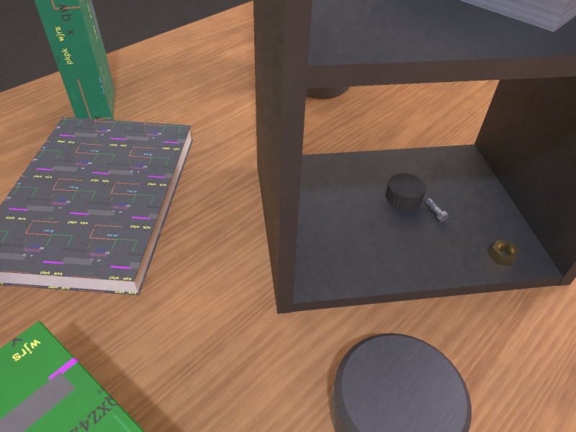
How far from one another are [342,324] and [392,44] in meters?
0.212

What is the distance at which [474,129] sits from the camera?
0.547 metres

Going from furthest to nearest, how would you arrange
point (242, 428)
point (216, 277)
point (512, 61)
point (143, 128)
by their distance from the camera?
point (143, 128), point (216, 277), point (242, 428), point (512, 61)

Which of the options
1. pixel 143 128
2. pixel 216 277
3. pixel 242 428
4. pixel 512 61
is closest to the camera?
pixel 512 61

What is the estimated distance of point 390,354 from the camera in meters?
0.307

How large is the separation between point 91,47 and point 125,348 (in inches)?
11.98

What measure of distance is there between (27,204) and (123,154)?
99 millimetres

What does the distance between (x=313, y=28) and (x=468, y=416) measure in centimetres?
24.2

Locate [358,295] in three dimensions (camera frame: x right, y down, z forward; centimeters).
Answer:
(5.5, 6.2, 36.6)

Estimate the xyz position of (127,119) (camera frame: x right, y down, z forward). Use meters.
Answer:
(-0.186, -0.112, 0.542)

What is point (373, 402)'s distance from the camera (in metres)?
0.285

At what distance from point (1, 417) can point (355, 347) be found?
0.208 metres

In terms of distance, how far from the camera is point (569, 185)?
0.370 m

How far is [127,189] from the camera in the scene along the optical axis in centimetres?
43.1

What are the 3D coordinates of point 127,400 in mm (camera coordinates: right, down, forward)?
(-109, 125, 316)

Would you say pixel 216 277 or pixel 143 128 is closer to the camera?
pixel 216 277

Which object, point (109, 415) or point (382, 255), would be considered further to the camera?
point (382, 255)

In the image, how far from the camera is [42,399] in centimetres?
25.4

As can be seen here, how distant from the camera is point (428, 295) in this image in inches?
14.86

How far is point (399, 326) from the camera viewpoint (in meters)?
0.362

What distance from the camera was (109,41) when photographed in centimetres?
211.3

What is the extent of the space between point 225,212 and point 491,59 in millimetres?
276
